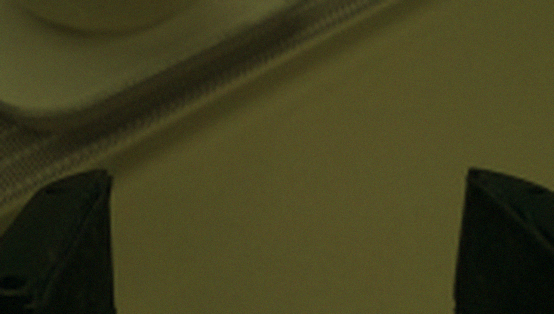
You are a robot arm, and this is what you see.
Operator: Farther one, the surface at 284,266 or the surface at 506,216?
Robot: the surface at 284,266
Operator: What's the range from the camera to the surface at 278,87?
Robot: 26.3cm
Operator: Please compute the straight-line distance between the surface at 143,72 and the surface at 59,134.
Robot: 3.9cm
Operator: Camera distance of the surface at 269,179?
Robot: 23.7cm
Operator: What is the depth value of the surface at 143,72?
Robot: 25.2cm
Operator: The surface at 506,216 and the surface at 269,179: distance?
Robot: 14.9cm
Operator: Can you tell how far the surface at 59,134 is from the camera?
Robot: 24.4cm
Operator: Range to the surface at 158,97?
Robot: 26.0cm
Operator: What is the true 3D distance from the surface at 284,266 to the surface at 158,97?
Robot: 8.9cm
